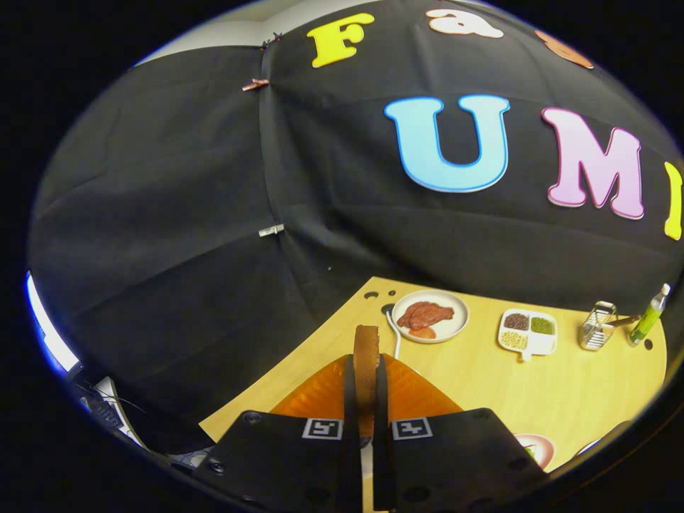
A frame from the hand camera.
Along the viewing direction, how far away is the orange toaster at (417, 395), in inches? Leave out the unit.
3.5
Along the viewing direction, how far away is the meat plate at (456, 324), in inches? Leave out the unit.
19.5
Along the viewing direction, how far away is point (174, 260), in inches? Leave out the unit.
23.0
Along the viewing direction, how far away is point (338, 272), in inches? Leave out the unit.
37.4
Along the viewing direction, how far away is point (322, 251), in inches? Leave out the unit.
35.9
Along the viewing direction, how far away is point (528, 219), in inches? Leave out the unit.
17.6
